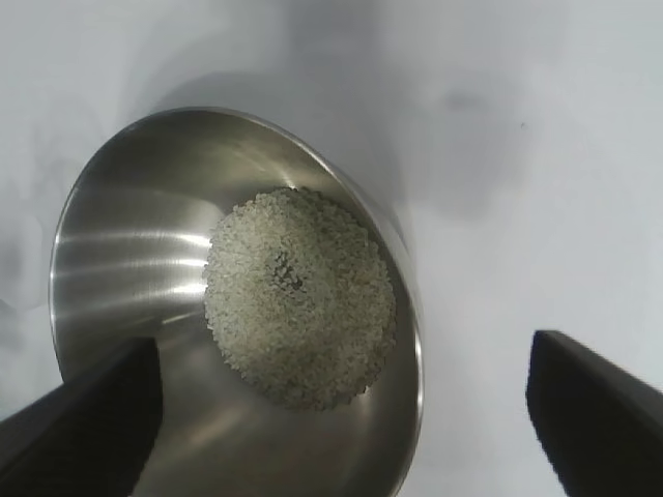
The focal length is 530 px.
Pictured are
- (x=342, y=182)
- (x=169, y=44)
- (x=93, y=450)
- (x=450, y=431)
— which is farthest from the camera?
(x=169, y=44)

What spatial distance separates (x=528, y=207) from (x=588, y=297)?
5.0cm

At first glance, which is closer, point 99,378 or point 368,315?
point 99,378

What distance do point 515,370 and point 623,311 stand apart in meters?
0.057

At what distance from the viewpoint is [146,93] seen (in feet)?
1.130

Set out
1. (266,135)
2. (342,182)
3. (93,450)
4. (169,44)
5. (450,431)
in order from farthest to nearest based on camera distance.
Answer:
(169,44), (450,431), (266,135), (342,182), (93,450)

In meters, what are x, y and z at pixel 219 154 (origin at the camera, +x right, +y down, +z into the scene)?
(-0.060, -0.043, 0.276)

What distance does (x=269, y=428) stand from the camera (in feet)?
0.987

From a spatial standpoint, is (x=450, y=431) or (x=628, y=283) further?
(x=450, y=431)

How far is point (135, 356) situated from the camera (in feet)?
0.353

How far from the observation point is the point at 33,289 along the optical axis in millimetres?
398

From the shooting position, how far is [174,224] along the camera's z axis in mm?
298

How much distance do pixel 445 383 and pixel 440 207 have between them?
9.3 cm

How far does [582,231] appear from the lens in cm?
25.1

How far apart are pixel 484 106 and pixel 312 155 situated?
9.8 centimetres

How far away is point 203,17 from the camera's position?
32.4 cm

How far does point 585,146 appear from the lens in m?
0.247

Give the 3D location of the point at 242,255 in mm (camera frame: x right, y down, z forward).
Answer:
(-55, 11, 315)

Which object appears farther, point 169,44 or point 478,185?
point 169,44

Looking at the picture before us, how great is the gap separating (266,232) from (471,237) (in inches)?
4.54

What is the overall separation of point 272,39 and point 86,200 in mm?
136

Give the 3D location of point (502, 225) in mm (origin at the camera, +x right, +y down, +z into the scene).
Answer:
(83, -6, 264)

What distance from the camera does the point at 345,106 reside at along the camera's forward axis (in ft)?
0.958
